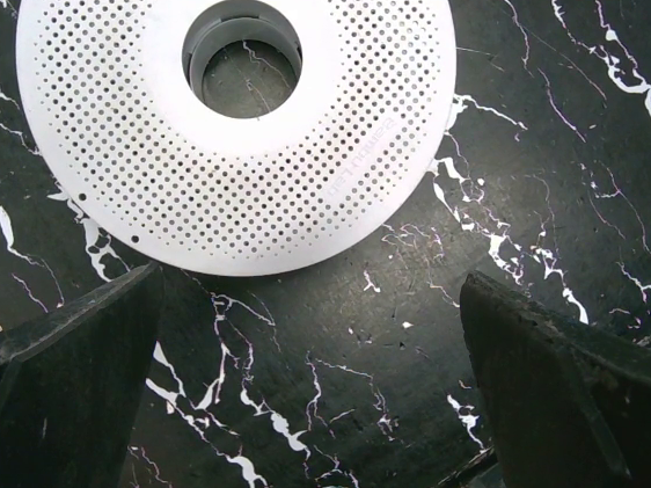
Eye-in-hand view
So if I just push forward from here, do I pass within 5 centimeters of the white perforated disc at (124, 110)? No
how far away is the white perforated disc from the camera in this shot
Measure in centimetres. 22.3 centimeters
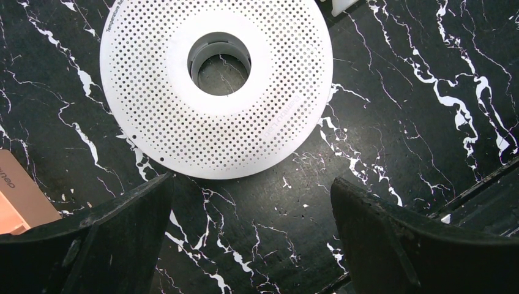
So if I just push forward from here, do I pass within 2 centimeters of the disc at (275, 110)? No
how far away is the disc from the camera in this shot
Measure in centimetres. 23.0 centimeters
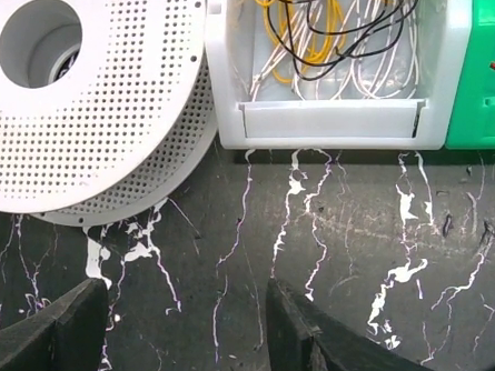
how far away is the white bin at (338, 122) from the camera in this shot
Measure in centimetres. 25.5 centimeters
